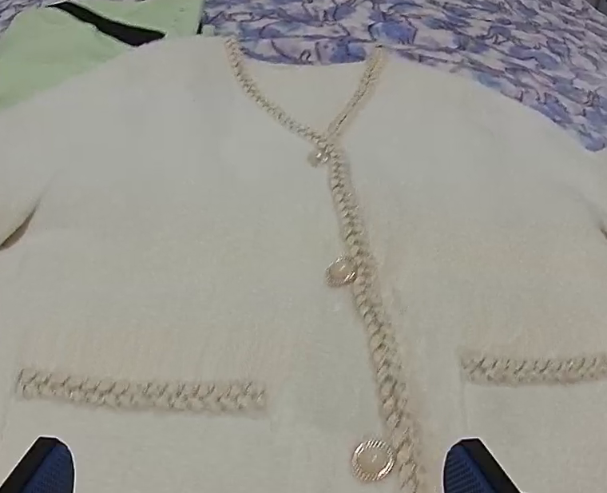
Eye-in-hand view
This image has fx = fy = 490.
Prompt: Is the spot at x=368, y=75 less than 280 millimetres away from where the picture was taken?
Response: no

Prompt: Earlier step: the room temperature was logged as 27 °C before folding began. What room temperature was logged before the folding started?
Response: The room temperature was logged as 27 °C.

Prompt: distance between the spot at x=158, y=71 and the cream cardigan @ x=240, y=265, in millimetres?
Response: 258 millimetres

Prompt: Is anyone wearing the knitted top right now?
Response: No, it's laid out flat.

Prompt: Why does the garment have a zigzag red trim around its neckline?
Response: The trim is braided and beige, not red.

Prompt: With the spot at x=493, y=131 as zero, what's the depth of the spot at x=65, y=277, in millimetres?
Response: -164 millimetres

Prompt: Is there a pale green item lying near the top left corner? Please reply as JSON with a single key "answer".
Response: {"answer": "yes"}

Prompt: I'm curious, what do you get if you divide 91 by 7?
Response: It's 13.

